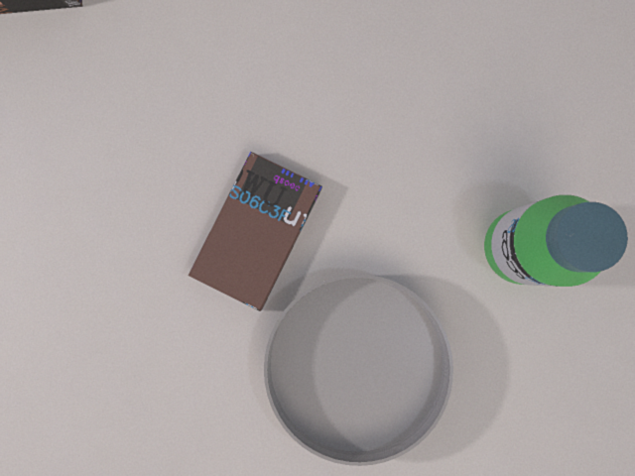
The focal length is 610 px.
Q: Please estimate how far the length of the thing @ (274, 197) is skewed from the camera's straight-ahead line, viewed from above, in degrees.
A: 27 deg.
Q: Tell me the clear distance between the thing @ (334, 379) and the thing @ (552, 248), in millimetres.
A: 44 millimetres.
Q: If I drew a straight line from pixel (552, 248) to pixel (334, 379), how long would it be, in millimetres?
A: 138 millimetres.
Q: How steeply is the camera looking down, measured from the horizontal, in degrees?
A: 87 deg.
